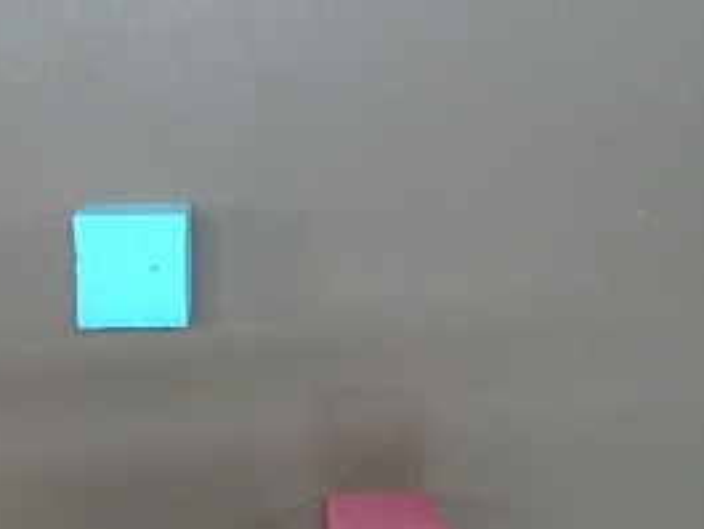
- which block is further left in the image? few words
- the blue one
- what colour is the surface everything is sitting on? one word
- Grey
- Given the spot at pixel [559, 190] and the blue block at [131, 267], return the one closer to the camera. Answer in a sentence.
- For the spot at pixel [559, 190] versus the blue block at [131, 267], closer to the camera is the blue block at [131, 267].
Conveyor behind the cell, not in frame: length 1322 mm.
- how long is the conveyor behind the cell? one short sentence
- The conveyor is 1322 mm long.
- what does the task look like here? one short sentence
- It looks like a block manipulation task, though no grasp or motion is visible yet.
